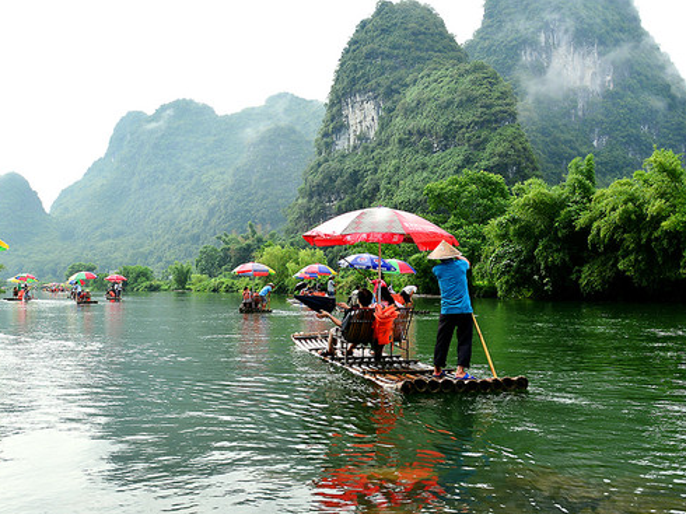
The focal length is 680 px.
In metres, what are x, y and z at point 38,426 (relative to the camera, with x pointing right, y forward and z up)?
(-3.78, 8.39, -2.10)

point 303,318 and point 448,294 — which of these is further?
point 303,318

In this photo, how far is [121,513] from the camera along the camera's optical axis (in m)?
5.28

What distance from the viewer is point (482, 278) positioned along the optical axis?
2033 inches

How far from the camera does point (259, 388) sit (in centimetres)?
1118

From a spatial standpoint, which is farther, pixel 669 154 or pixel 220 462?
pixel 669 154

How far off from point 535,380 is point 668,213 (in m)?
28.9

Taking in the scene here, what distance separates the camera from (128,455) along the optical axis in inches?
277

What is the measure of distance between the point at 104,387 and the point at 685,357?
38.7 feet

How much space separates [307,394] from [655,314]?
22.6m

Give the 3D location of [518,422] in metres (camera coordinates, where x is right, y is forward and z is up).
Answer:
(2.16, 8.57, -2.03)

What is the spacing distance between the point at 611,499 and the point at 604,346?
1237 cm

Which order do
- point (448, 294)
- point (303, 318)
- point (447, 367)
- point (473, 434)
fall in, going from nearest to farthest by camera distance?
point (473, 434)
point (448, 294)
point (447, 367)
point (303, 318)

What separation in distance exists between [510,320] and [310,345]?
12.7m

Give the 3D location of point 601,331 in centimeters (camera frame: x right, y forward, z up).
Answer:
(801, 2165, -230)

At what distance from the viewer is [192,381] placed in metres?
12.1

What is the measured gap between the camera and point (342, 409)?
9386 millimetres

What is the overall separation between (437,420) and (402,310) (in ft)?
15.5

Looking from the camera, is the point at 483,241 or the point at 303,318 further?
the point at 483,241

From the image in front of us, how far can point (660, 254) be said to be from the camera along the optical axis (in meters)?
37.3

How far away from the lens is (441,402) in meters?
9.73

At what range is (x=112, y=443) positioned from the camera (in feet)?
24.9

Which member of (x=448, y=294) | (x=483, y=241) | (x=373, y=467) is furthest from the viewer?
(x=483, y=241)
